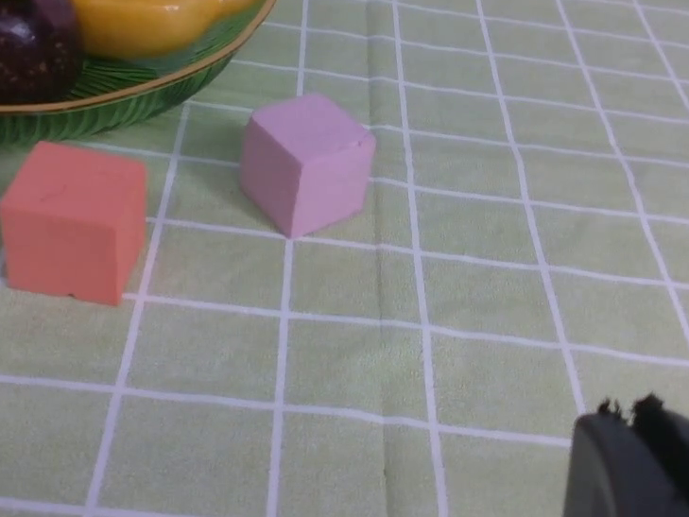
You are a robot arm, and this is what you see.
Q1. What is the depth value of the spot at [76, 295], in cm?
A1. 27.2 centimetres.

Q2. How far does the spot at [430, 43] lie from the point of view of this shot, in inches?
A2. It's roughly 17.1 inches from the lens.

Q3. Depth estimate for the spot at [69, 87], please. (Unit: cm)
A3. It's 33.3 centimetres away.

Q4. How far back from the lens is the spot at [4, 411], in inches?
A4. Depth: 9.4 inches.

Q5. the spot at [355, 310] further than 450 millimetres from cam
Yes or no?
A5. no

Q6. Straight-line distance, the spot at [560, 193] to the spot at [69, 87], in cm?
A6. It comes to 20.3 centimetres.

